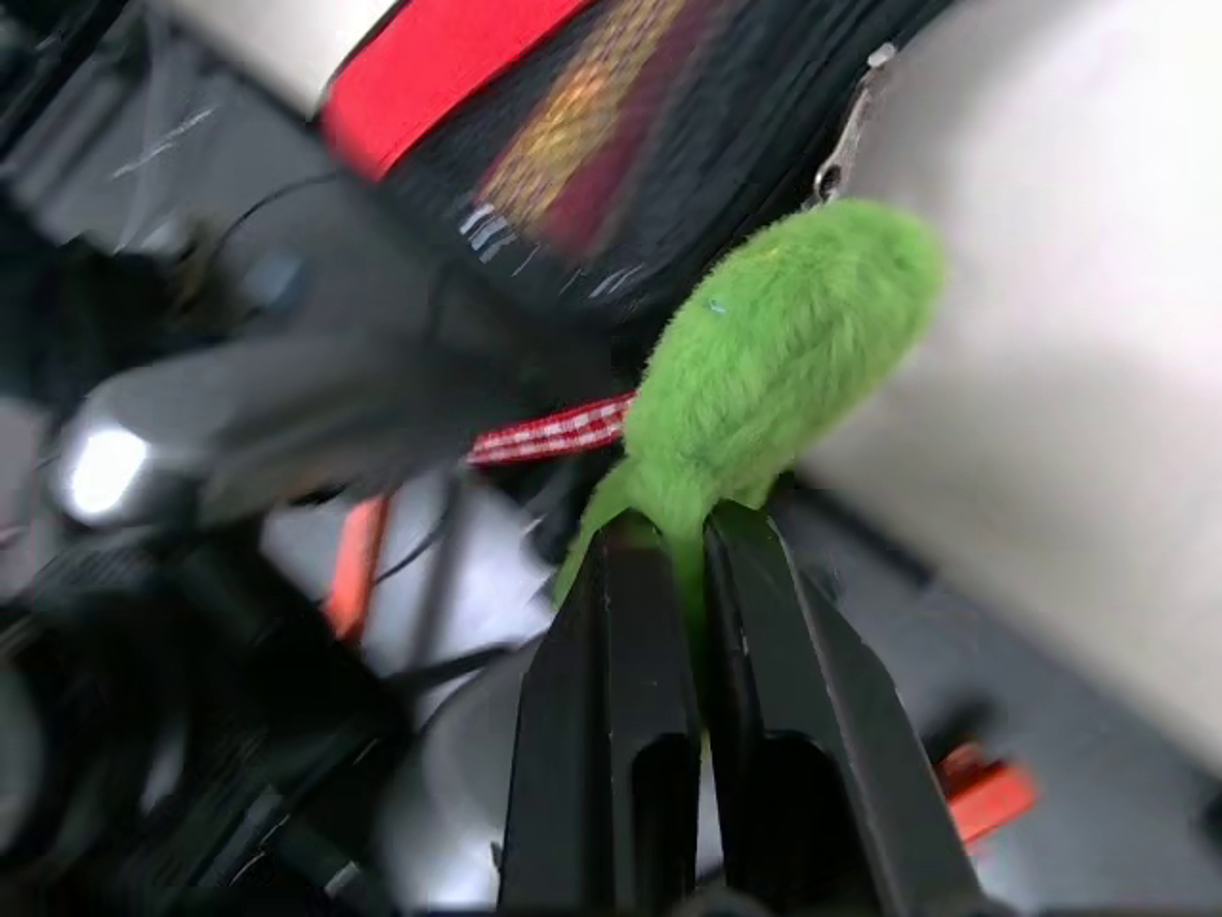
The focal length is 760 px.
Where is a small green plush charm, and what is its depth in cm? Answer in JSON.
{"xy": [804, 319], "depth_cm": 8.1}
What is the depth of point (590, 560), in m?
0.079
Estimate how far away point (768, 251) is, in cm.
8.6
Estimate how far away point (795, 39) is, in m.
0.161
